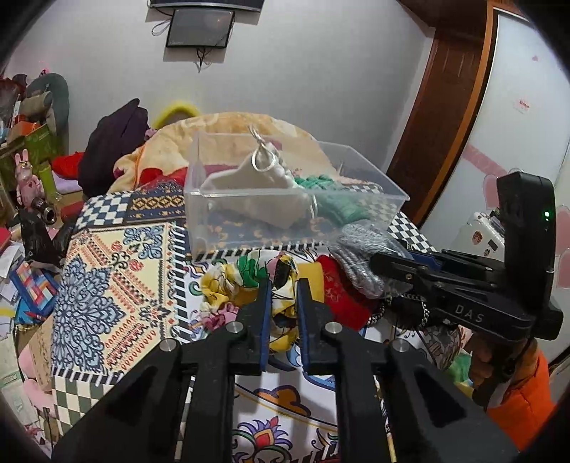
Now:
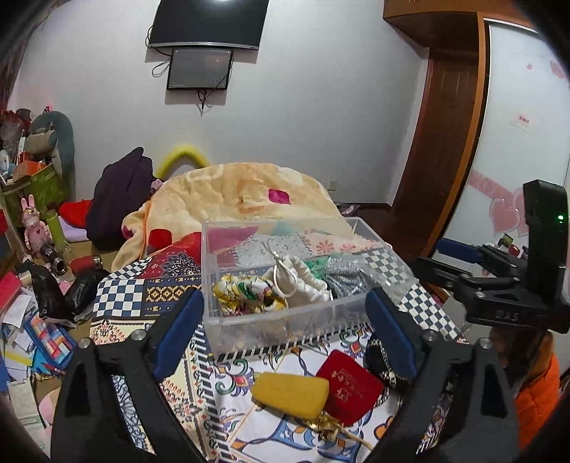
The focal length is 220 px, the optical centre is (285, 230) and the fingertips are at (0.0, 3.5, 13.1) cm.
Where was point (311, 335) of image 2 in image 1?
[298, 242]
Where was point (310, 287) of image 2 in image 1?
[289, 177]
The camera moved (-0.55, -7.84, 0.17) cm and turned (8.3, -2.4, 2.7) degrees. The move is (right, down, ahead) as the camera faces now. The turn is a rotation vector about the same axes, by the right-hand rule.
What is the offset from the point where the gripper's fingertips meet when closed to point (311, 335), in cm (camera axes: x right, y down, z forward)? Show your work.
Match in image 1: (298, 242)
Lens distortion: too large to triangulate
Depth by eye ≈ 23.6 cm
Right of the camera ≈ 3.1 cm
Down from the camera ≈ 12.4 cm
From the fingertips = (right, down, depth) − fingertips = (3.1, 12.4, 23.6) − (0.0, 3.5, 13.1) = (3.1, 8.9, 10.5) cm
Between the fingers? no
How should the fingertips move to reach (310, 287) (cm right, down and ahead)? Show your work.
Match in image 1: (289, 177)
Lens distortion: small
With the camera's turn undone = (289, 177) rotated by (-8.3, 2.4, -2.7) degrees = (296, 209)
Parallax in y = 209 − 287 = -78 px
Pixels from centre = 209 − 230 = -21 px
Depth = (focal length × move down − pixels from centre × move ahead) / parallax = (220 × (-7.84) − (-21) × 0.17) / (-78) = (-1724.8 − (-3.57)) / (-78) = -1721.23 / (-78) = 22.1 cm
Right of the camera ≈ 2.6 cm
Down from the camera ≈ 6.0 cm
From the fingertips = (right, down, depth) − fingertips = (2.6, 6.0, 22.1) − (0.0, 3.5, 13.1) = (2.6, 2.5, 9.0) cm
Between the fingers? no
